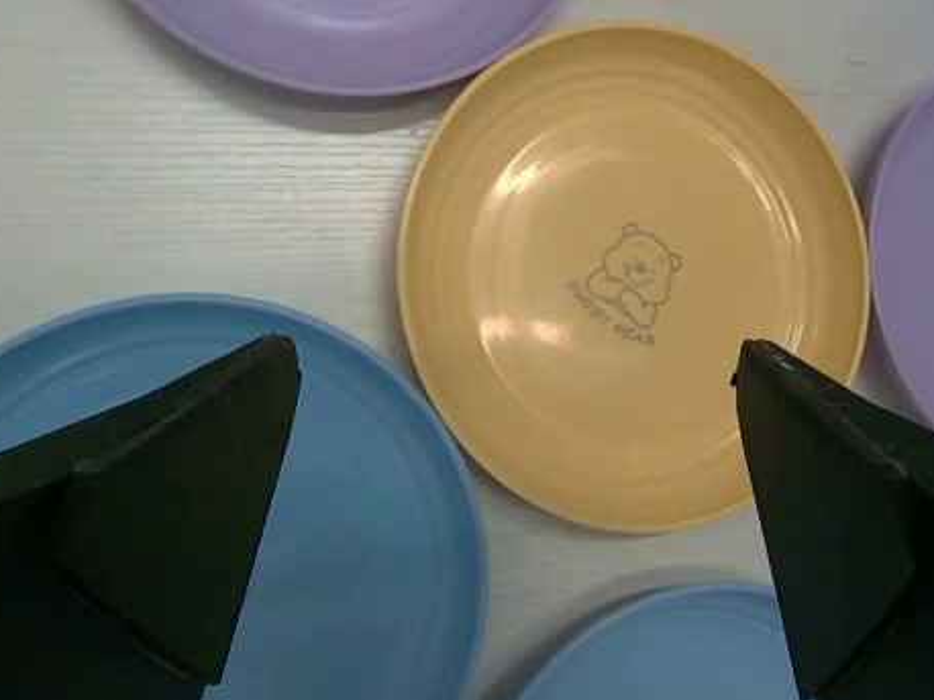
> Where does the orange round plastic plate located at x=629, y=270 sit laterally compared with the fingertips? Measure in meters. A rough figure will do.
0.04 meters right.
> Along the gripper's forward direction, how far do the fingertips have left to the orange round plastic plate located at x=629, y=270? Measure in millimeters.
127 millimeters.
